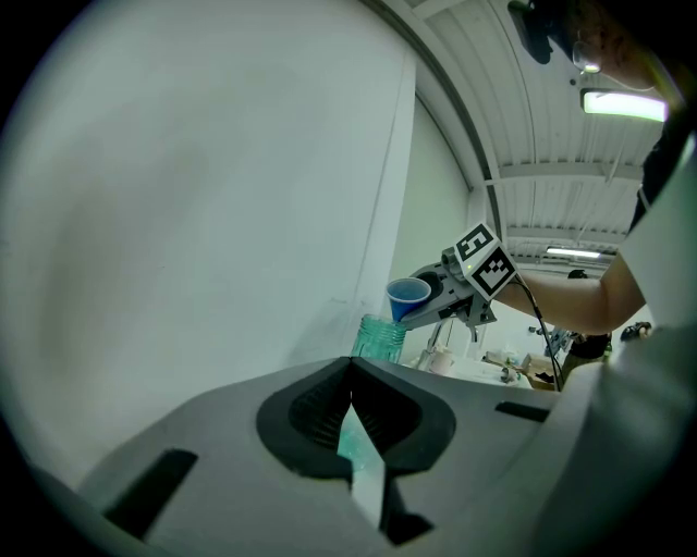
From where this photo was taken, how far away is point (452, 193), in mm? about 1203 millimeters
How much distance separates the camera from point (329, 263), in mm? about 286 millimeters
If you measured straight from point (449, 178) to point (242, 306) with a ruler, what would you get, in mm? about 1626 millimeters
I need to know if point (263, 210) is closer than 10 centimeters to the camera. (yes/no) no
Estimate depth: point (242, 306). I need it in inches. about 7.9 inches
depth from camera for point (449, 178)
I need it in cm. about 114.6 centimeters
